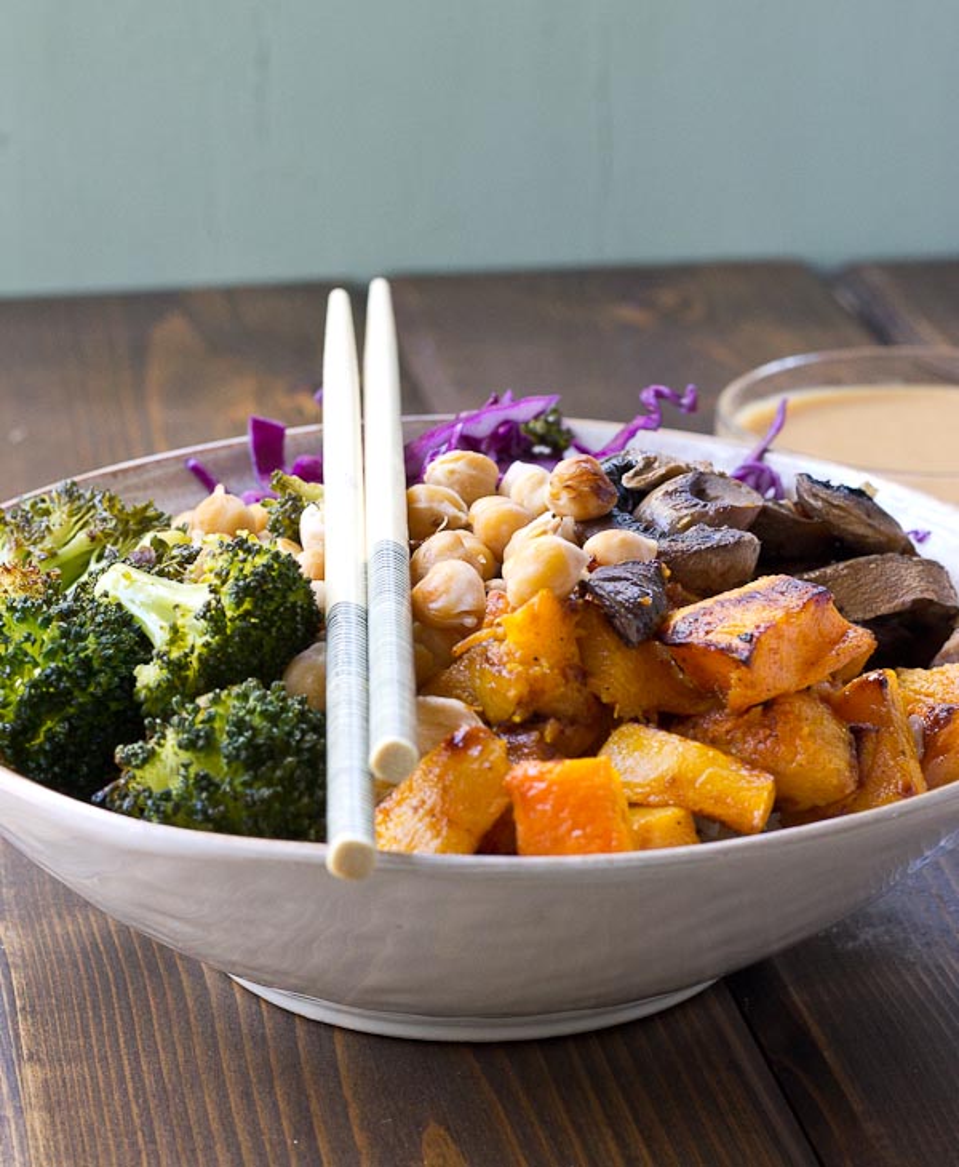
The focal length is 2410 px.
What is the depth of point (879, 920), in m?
0.528
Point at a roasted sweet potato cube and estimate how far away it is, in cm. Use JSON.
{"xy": [761, 640], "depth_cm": 46.6}
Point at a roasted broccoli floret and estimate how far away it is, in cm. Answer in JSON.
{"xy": [229, 766], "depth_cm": 45.1}
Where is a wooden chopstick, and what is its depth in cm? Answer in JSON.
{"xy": [347, 605], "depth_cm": 46.9}
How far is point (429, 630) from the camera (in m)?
0.500
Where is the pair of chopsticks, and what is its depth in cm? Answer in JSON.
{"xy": [366, 577], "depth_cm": 48.5}
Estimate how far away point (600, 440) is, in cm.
66.4
